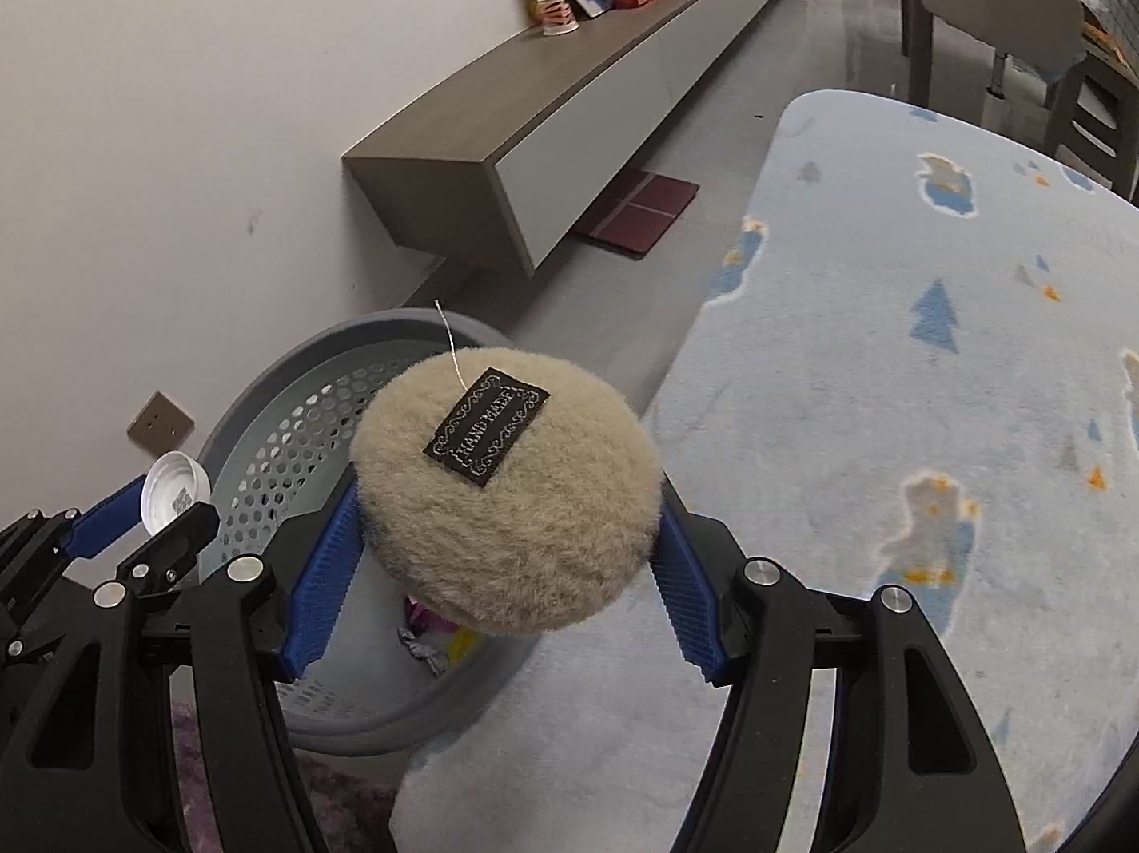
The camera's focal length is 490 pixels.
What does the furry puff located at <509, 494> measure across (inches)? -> Something like 2.6 inches.
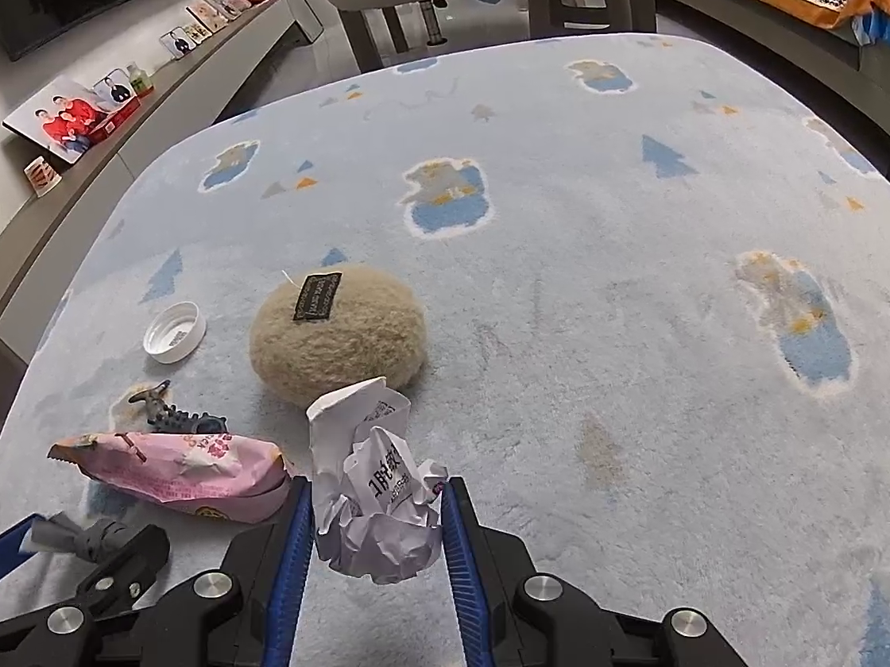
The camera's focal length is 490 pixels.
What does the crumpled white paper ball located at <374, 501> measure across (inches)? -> Something like 1.3 inches.
